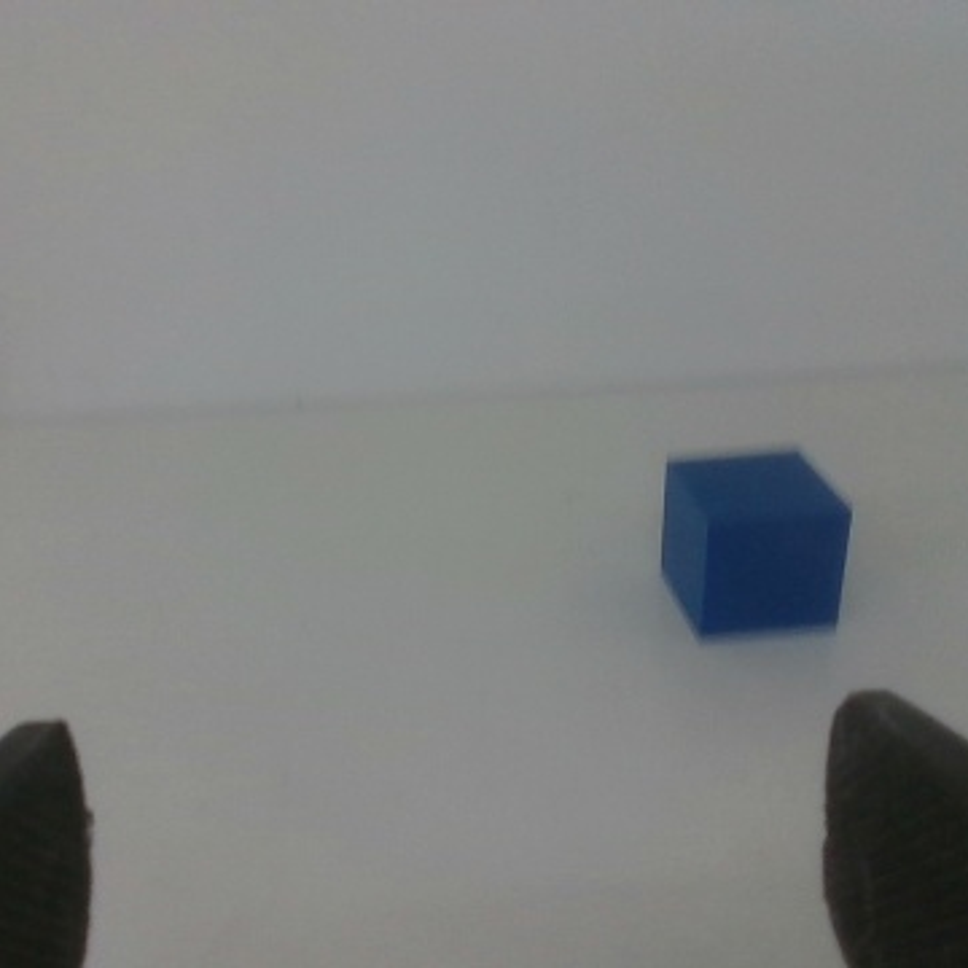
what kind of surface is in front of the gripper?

a plain, pale flat surface

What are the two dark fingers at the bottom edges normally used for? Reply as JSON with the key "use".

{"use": "gripping and holding objects"}

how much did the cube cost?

The photo doesn't show what it cost.

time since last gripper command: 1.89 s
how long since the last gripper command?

1.89 s

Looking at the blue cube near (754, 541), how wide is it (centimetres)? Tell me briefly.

My estimate is 6.7 centimetres.

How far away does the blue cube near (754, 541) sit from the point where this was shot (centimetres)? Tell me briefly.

Somewhere near 42.4 centimetres.

